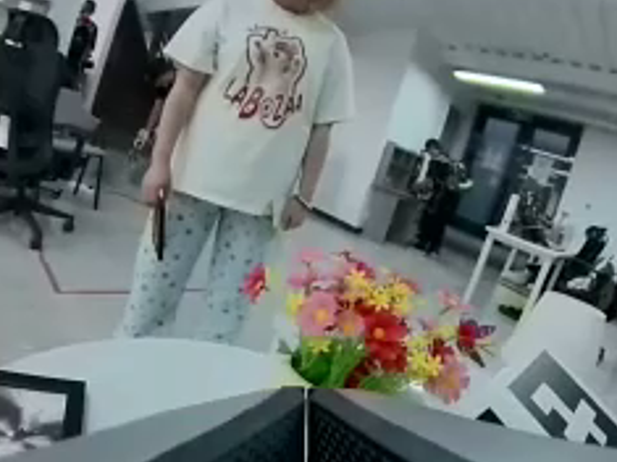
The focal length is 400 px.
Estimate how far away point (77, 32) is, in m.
3.060
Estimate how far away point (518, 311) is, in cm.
347.7
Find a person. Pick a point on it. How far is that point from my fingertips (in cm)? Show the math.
Where the fingertips would meet: at (331, 378), depth ≈ 11.0 cm
Person: at (242, 143), depth ≈ 102.1 cm
Forward = object depth - fingertip depth = 102.1 - 11.0 = 91.1 cm
Right of the fingertips ≈ -16.7 cm
Down from the fingertips ≈ -19.2 cm
Total distance = √(forward² + right² + down²) = √(91.1² + (-16.7)² + (-19.2)²) = 94.6 cm
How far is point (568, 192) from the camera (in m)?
4.827
